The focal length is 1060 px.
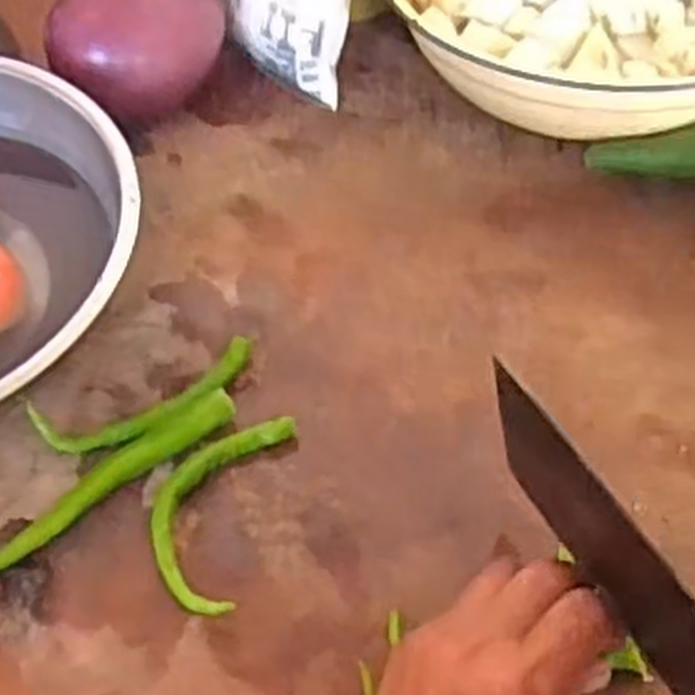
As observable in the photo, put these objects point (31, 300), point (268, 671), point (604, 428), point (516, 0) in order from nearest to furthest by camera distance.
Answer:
point (268, 671) < point (604, 428) < point (31, 300) < point (516, 0)

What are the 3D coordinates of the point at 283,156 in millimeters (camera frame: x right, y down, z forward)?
(-36, -107, 598)

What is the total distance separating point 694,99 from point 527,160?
0.301ft

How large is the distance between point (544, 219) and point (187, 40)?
218 millimetres

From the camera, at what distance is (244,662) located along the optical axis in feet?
1.425

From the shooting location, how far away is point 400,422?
19.63 inches

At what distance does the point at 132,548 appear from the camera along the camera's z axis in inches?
18.27

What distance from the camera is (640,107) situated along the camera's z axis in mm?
537

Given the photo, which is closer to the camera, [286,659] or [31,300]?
[286,659]

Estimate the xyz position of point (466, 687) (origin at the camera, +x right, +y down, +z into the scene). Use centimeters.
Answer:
(4.0, 11.3, 35.5)

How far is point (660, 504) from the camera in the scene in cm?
46.2

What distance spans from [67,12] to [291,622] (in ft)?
1.145

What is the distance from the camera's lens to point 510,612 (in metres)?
0.371

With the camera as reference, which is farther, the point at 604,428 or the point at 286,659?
the point at 604,428

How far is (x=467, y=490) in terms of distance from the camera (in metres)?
0.477

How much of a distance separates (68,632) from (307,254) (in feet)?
0.738

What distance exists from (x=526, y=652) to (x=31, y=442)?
0.255 meters

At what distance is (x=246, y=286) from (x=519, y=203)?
0.152 metres

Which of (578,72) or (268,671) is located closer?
(268,671)

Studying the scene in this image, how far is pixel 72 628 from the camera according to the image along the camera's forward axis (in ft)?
1.455

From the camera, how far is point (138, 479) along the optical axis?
48.3cm

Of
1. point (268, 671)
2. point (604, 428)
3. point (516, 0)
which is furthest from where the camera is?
point (516, 0)

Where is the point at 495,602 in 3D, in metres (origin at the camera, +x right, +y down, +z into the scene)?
(0.052, 0.090, 0.376)
